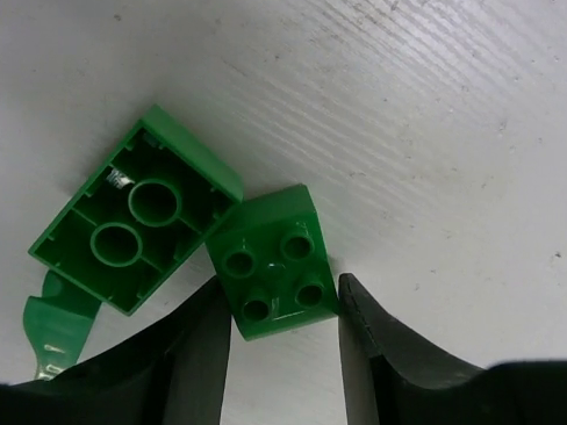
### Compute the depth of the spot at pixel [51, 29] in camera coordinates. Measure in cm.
11.9 cm

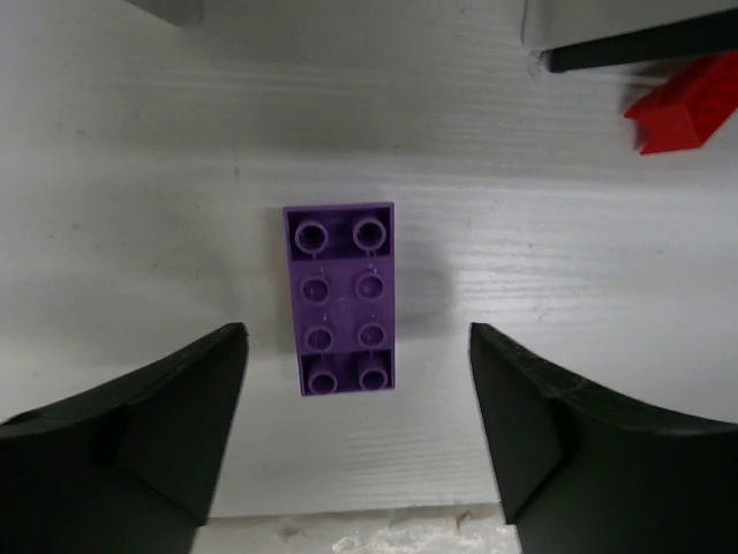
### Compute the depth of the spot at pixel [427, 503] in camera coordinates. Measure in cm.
19.7 cm

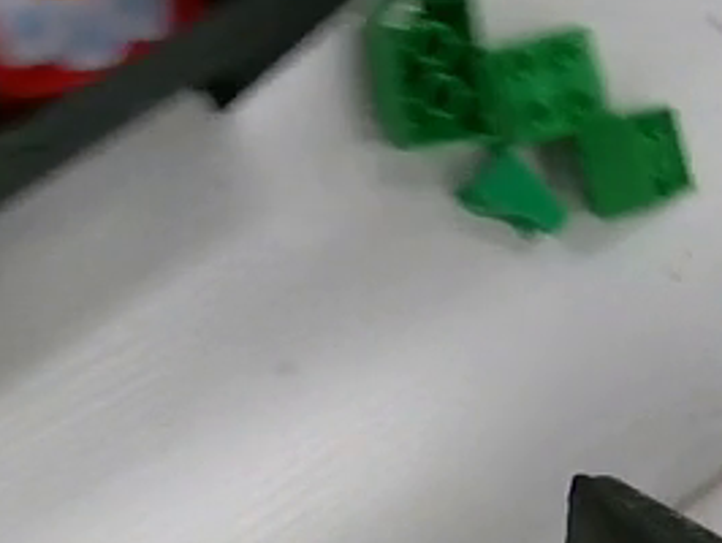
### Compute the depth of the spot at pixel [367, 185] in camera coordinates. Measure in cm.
34.2 cm

